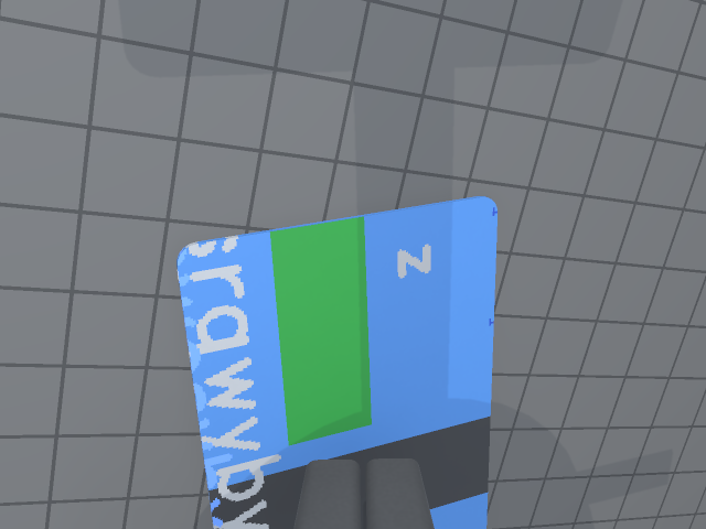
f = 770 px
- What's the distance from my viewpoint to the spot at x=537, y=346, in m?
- around 0.146 m
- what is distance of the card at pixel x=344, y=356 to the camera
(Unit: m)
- around 0.131 m
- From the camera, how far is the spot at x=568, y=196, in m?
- around 0.136 m
